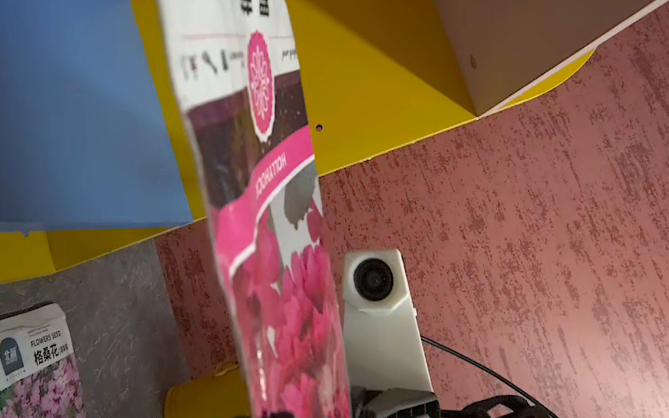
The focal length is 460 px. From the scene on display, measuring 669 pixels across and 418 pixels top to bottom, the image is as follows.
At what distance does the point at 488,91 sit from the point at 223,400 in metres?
0.42

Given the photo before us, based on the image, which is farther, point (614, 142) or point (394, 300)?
point (614, 142)

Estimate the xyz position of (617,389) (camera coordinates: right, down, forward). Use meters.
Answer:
(0.391, 0.235, 0.753)

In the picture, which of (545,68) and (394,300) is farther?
(545,68)

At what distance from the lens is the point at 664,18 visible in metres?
0.78

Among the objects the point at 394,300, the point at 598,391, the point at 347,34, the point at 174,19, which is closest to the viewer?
the point at 174,19

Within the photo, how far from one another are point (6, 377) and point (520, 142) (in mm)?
715

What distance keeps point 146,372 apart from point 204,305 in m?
0.21

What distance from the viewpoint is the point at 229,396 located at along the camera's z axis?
547 mm

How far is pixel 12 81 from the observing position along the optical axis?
0.17 m

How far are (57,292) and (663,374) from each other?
2.639 feet

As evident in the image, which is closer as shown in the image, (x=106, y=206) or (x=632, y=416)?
(x=106, y=206)

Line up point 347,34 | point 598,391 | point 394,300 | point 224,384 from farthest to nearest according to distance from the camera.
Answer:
point 598,391, point 224,384, point 347,34, point 394,300

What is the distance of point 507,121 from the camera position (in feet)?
2.50

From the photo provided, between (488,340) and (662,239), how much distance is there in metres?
0.28

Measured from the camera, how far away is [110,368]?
0.46 meters

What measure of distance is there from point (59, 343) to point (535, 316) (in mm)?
645

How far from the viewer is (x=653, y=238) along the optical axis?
0.76m

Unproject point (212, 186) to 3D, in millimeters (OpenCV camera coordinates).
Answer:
(-19, -3, 68)

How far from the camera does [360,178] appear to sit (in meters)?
0.75

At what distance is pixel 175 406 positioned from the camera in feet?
1.81

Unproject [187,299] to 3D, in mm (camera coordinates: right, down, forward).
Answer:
(-240, 136, 736)

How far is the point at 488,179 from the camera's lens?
75.9 centimetres
